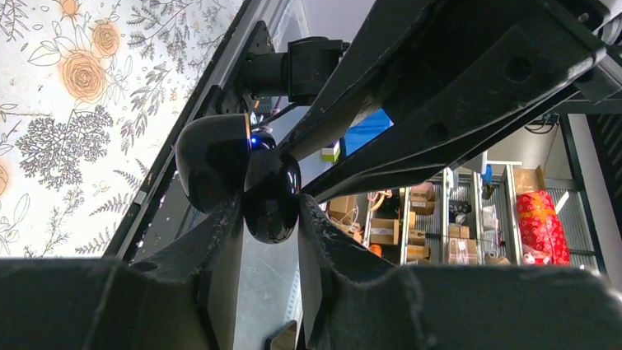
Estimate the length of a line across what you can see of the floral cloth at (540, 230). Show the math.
True size ≈ 40.2 cm
Opposite edges: (521, 235), (562, 225)
Size in pixels = sqrt((562 - 521)^2 + (235 - 225)^2) = 42 px
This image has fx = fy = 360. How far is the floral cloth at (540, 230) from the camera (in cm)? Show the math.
Distance from the camera = focal length * true size / size in pixels = 360 * 40.2 / 42 = 344.6 cm
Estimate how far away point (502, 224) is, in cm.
363.5
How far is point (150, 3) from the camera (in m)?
0.349
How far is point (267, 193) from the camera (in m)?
0.125
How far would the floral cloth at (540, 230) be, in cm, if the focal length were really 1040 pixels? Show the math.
Distance from the camera = focal length * true size / size in pixels = 1040 * 40.2 / 42 = 995.4 cm
